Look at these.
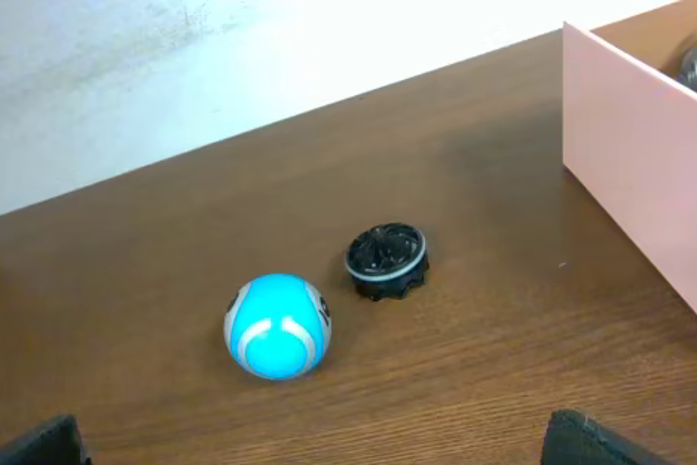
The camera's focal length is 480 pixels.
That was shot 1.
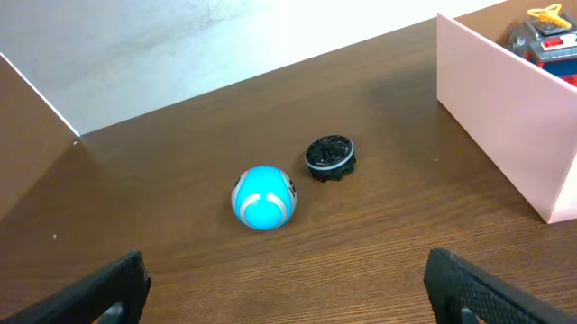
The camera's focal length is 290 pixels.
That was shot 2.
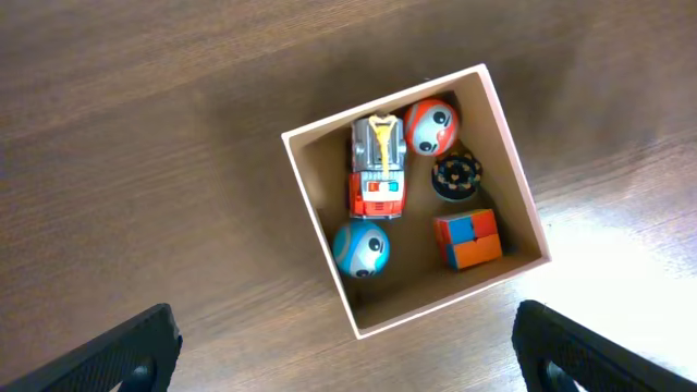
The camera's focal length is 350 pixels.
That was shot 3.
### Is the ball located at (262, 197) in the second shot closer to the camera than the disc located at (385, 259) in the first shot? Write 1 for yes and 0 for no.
1

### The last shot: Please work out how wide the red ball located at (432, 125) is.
5.1 centimeters

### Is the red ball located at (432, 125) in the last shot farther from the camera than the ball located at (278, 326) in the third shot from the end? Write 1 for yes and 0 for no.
1

